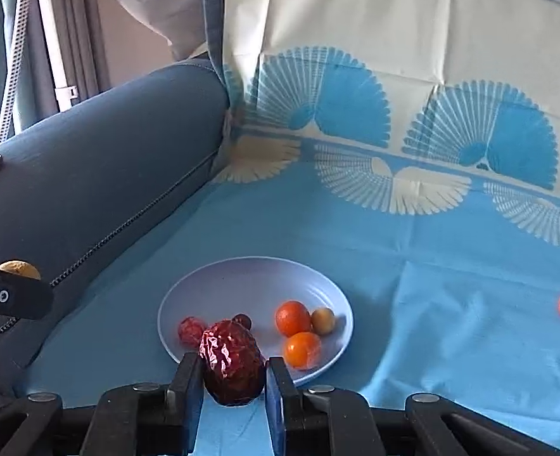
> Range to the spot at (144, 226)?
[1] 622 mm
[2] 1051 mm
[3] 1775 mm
1
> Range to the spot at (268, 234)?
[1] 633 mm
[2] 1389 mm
1
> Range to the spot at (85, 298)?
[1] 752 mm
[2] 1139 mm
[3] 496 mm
3
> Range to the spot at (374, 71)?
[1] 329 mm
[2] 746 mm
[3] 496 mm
2
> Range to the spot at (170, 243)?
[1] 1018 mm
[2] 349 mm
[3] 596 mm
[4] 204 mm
3
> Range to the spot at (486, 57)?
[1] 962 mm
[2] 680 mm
2
